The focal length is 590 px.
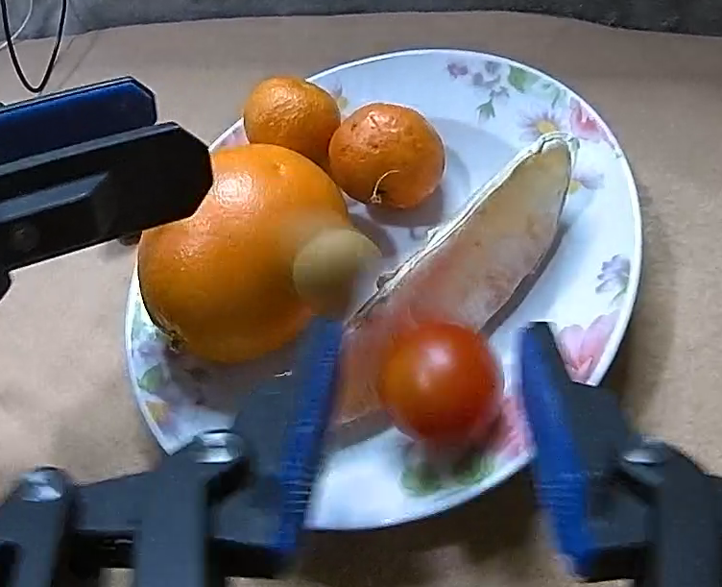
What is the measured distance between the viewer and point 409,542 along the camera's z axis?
15.9 centimetres

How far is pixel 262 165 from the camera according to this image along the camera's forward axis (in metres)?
0.178

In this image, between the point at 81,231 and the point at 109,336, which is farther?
the point at 109,336

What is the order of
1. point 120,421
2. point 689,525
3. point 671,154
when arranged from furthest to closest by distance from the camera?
point 120,421
point 671,154
point 689,525

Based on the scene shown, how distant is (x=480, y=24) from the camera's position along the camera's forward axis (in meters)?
0.264

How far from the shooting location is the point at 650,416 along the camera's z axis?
15.3 centimetres

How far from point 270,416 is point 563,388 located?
0.158 ft

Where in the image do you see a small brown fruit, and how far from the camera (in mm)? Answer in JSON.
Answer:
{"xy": [326, 266], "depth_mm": 168}

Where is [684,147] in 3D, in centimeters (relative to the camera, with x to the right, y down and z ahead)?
(12.0, -5.1, 19.3)

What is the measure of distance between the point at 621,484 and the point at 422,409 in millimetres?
71

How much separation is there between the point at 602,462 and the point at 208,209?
13.0cm

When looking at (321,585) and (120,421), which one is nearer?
(321,585)

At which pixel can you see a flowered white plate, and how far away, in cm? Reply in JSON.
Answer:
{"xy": [616, 195], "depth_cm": 15.8}

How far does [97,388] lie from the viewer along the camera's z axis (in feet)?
0.756

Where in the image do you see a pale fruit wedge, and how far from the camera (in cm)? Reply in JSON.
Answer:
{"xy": [494, 238], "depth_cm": 16.2}

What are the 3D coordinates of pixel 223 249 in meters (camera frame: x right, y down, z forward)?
(-0.039, -0.012, 0.165)

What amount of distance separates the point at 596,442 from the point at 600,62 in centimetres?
20.3

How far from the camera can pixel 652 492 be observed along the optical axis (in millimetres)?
69

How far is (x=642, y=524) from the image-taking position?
0.067 m

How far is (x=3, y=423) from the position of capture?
0.236 m

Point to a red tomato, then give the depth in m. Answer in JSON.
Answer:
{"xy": [440, 379], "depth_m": 0.140}
